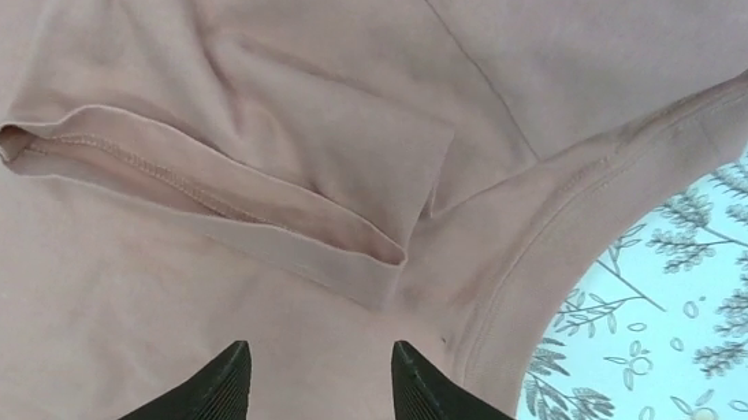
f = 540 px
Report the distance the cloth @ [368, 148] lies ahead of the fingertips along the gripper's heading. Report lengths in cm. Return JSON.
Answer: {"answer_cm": 9.1}
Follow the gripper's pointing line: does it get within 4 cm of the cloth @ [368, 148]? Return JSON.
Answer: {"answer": true}
